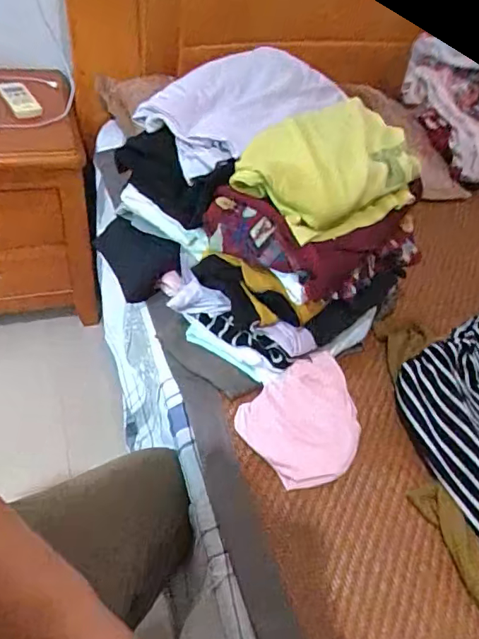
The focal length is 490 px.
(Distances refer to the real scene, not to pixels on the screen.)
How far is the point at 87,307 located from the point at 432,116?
2.961ft

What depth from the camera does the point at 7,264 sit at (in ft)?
3.68

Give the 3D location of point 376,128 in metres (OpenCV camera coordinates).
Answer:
(0.160, -0.222, 0.574)

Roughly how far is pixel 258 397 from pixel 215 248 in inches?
7.13

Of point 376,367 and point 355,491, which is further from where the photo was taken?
point 376,367

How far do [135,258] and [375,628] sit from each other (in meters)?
0.59

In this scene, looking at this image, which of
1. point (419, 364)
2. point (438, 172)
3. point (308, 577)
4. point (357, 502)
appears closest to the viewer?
point (308, 577)

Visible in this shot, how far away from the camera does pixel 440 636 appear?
0.47 m

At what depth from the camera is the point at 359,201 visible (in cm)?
53.9

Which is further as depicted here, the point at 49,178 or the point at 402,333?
the point at 49,178

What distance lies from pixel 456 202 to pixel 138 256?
65.6 centimetres

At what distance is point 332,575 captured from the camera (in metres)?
0.50

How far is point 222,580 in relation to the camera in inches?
20.02

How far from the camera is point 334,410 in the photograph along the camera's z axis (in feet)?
1.88

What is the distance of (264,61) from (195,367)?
1.348 ft

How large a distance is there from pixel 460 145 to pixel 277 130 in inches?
22.27

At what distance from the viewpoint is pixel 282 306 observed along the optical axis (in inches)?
22.20

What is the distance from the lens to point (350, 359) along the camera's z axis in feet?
2.25

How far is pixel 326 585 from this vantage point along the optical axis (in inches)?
19.45

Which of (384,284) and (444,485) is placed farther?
(384,284)

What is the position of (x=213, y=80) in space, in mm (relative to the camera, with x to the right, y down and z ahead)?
(-35, -323, 669)

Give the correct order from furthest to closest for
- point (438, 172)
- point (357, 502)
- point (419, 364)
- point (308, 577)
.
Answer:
point (438, 172), point (419, 364), point (357, 502), point (308, 577)

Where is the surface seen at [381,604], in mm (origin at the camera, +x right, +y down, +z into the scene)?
(139, 280, 486)
